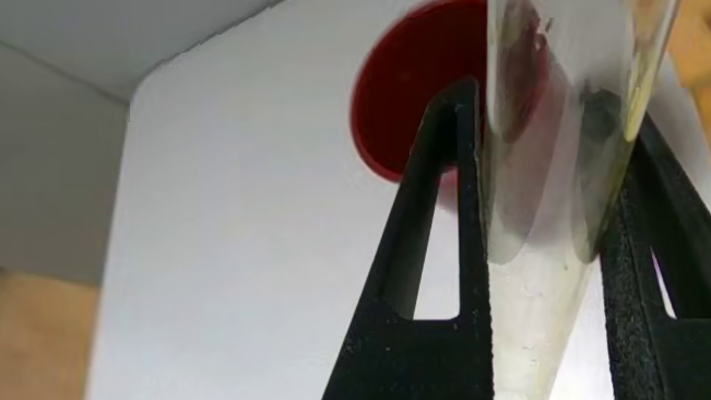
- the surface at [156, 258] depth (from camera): 49 cm
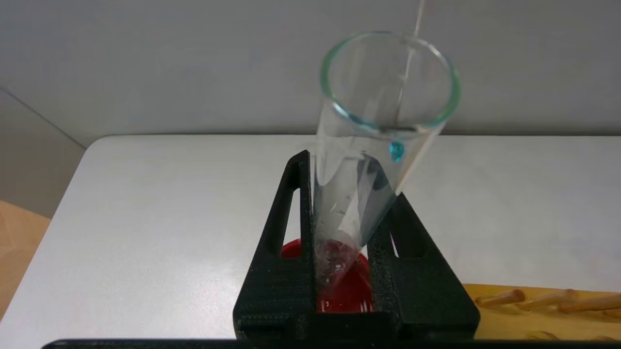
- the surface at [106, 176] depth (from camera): 37 cm
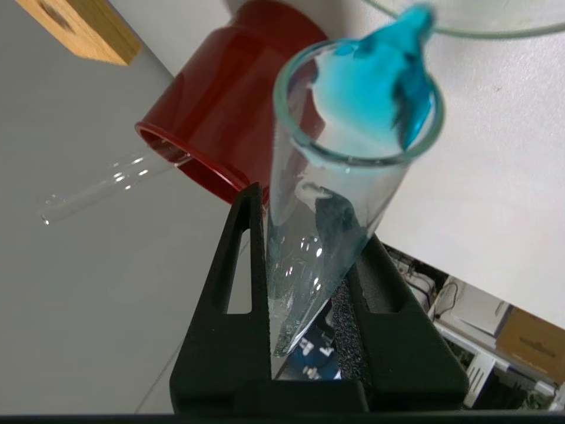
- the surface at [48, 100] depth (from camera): 30 cm
